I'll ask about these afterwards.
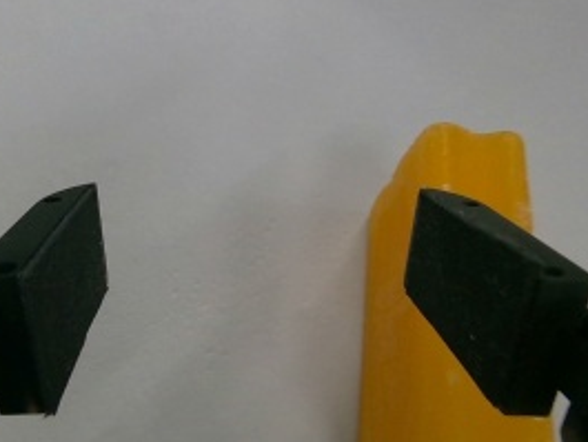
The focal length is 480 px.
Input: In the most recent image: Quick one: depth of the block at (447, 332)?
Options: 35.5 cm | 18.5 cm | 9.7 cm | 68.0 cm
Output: 9.7 cm
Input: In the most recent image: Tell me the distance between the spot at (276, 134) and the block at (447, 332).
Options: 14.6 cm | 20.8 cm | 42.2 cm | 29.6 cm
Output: 14.6 cm
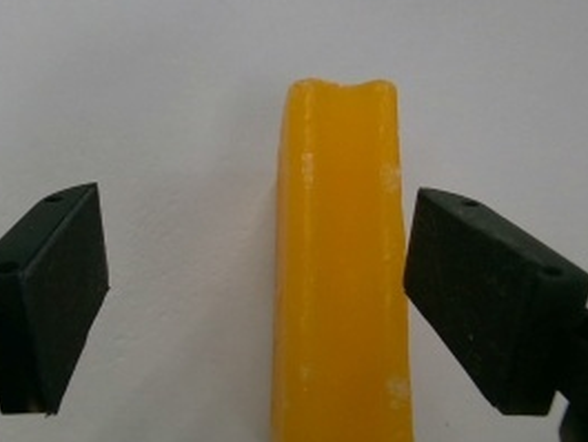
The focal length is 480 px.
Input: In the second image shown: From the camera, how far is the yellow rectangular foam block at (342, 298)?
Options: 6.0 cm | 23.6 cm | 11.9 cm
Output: 11.9 cm
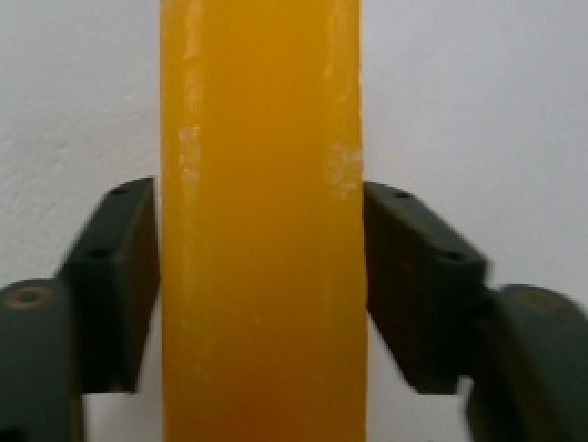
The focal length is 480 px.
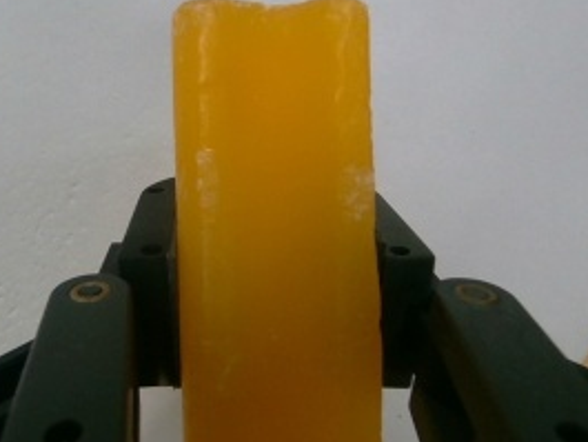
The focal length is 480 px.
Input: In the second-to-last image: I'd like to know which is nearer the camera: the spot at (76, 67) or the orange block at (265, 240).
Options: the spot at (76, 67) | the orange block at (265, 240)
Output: the orange block at (265, 240)
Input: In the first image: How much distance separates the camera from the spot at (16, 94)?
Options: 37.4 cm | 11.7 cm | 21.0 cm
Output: 21.0 cm
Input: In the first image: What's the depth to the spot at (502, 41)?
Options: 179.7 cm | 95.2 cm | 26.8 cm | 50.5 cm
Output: 26.8 cm
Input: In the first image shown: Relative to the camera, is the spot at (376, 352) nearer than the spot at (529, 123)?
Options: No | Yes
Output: Yes
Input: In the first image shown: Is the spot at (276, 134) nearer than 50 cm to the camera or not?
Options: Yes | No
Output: Yes
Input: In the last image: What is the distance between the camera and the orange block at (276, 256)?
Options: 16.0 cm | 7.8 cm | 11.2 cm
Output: 7.8 cm
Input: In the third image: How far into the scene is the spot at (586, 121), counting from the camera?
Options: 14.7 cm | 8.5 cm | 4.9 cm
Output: 14.7 cm
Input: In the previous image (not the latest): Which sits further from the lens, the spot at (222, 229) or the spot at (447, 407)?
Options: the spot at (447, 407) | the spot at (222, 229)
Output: the spot at (447, 407)
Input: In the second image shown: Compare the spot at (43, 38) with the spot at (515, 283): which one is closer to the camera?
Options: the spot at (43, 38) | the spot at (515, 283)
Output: the spot at (515, 283)
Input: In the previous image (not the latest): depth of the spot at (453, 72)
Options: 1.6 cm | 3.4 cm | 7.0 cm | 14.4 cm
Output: 14.4 cm
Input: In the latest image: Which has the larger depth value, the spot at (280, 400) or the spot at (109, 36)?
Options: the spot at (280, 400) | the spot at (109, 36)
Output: the spot at (109, 36)
